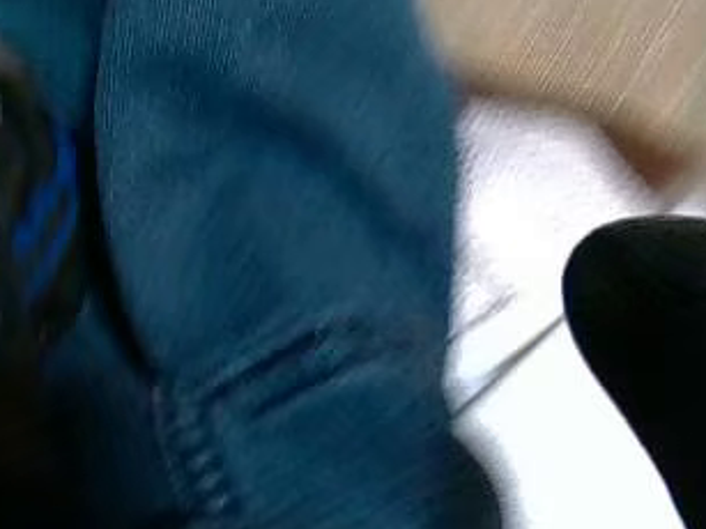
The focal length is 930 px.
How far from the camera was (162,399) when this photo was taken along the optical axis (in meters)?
0.144

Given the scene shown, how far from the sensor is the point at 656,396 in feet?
0.312

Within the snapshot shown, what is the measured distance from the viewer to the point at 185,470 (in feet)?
0.443

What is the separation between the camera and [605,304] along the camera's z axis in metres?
0.104

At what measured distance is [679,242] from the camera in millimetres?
94
